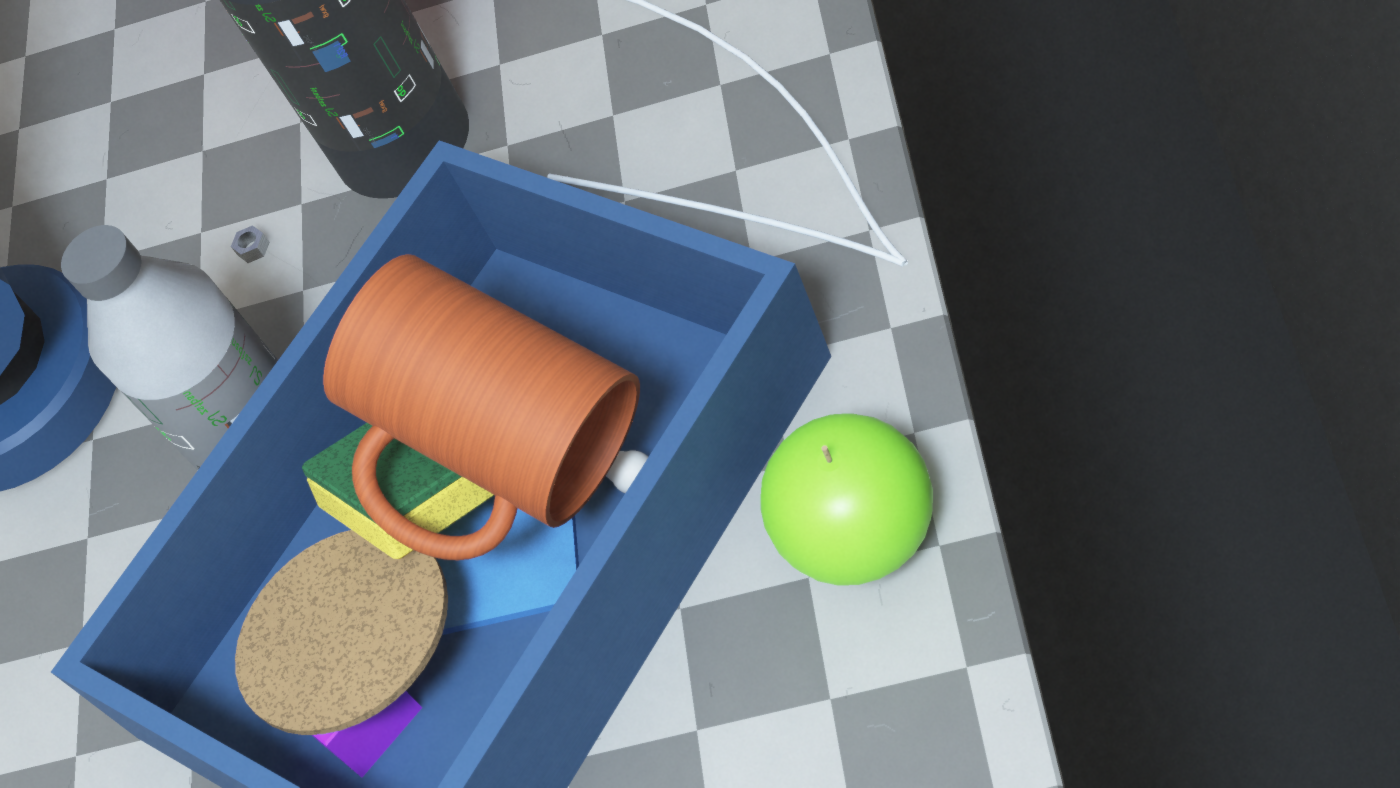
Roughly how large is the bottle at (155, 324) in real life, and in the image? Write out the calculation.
True span ≈ 10.8 cm
Edge pixels: (73, 239), (239, 411)
Span in the image = √((239 − 73)² + (411 − 239)²) = 239 px
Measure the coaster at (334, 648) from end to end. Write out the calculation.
True span ≈ 9.0 cm
Edge pixels: (303, 734), (373, 545)
Span in the image = √((373 − 303)² + (734 − 545)²) = 202 px
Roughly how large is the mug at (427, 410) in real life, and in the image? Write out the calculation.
True span ≈ 12.6 cm
Edge pixels: (327, 356), (589, 497)
Span in the image = √((589 − 327)² + (497 − 356)²) = 298 px
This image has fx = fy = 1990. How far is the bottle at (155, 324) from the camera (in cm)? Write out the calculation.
Depth = focal length × true span ÷ span in the image = 1990 × 10.8 ÷ 239 = 89.9 cm
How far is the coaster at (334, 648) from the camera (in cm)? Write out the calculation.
Depth = focal length × true span ÷ span in the image = 1990 × 9.0 ÷ 202 = 88.7 cm
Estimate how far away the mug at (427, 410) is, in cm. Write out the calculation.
Depth = focal length × true span ÷ span in the image = 1990 × 12.6 ÷ 298 = 84.1 cm
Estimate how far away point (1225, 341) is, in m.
1.643
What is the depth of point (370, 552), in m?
0.871
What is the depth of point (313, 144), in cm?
107.4
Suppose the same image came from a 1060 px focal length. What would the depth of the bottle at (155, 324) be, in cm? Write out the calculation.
Depth = focal length × true span ÷ span in the image = 1060 × 10.8 ÷ 239 = 47.9 cm
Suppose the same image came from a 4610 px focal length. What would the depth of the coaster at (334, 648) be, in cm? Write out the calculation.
Depth = focal length × true span ÷ span in the image = 4610 × 9.0 ÷ 202 = 205.4 cm
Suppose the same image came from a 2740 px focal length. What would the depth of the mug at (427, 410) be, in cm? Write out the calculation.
Depth = focal length × true span ÷ span in the image = 2740 × 12.6 ÷ 298 = 115.9 cm
